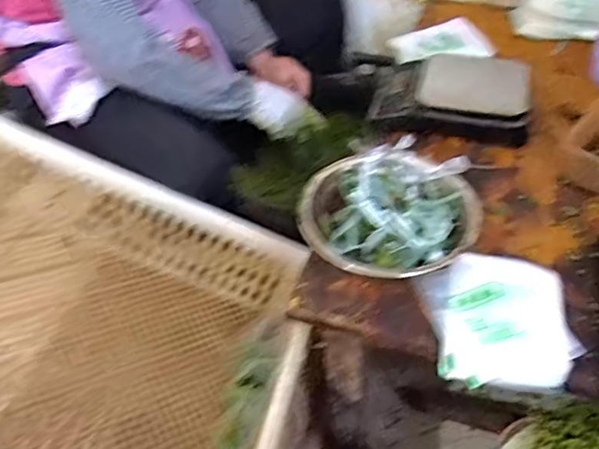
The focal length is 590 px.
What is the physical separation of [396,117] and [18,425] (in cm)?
63.0

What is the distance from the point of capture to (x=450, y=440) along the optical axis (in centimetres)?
92.5

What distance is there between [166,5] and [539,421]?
2.914ft

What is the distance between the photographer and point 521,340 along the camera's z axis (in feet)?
1.826

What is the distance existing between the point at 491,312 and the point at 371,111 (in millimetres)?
385

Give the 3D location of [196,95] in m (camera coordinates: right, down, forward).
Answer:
(-0.157, -0.199, 0.916)

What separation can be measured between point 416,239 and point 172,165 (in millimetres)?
396

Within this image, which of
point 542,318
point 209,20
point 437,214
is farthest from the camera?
point 209,20

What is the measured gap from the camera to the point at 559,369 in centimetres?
54.1

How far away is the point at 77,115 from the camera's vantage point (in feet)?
3.006

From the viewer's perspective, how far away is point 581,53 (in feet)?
3.009

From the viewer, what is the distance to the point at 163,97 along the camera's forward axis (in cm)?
90.2

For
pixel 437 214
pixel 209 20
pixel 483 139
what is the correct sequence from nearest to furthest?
pixel 437 214, pixel 483 139, pixel 209 20

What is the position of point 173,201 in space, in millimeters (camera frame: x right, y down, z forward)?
(-170, -31, 810)

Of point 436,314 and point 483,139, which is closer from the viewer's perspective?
point 436,314

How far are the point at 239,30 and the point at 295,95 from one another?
224mm

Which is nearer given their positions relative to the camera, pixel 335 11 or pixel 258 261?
pixel 258 261

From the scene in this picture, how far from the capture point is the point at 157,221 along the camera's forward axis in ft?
2.738

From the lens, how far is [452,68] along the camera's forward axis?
84.4 cm

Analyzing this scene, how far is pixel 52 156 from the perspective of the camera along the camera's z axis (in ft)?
2.543

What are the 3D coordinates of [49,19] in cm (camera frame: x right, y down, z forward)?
(-38.7, -31.8, 93.3)

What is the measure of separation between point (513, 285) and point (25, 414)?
602mm

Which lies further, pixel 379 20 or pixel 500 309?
pixel 379 20
